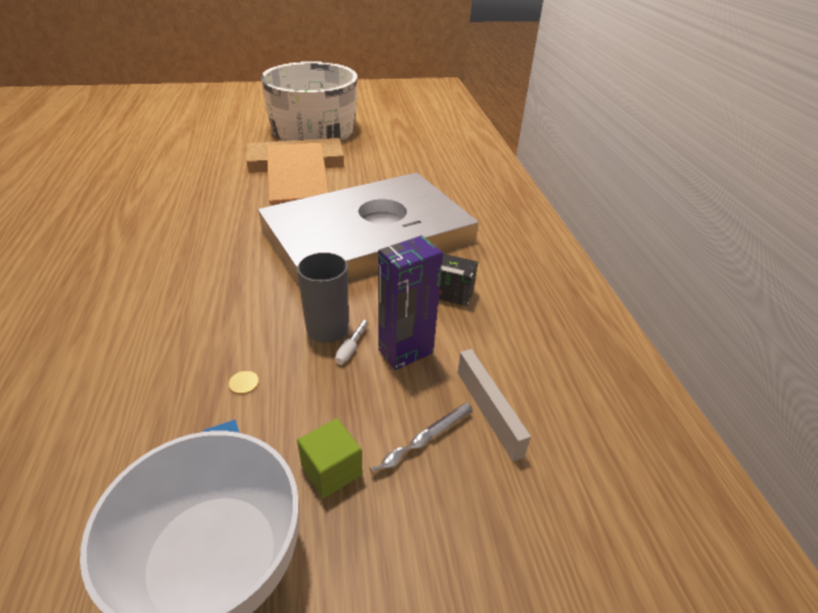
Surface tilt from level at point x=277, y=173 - 11°
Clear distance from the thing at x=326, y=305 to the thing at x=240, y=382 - 58 millimetres
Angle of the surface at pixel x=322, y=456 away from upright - 90°
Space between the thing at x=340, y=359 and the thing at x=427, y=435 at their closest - 90 millimetres
